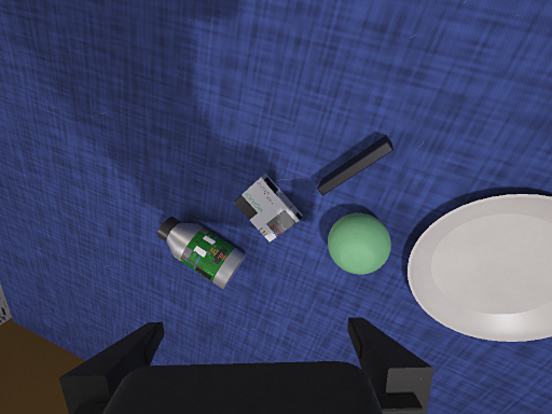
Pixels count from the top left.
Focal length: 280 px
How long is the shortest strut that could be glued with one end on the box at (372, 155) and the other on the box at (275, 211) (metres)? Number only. 0.043
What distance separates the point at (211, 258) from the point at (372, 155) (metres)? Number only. 0.201
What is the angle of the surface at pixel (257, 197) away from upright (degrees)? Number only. 90
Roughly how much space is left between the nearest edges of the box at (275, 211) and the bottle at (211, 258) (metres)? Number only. 0.038
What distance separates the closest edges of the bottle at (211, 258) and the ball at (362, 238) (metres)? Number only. 0.106
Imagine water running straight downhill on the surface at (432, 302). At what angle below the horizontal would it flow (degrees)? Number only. 31
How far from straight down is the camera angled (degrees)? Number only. 30
